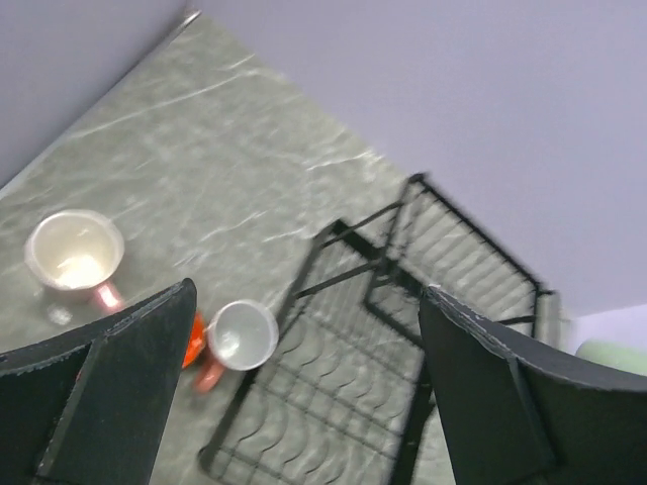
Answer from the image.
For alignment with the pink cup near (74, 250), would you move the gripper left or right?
left
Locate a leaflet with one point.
Leaflet not visible
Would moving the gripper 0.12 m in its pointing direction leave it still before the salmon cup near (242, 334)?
Yes
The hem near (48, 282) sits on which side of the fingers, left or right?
No hem in view
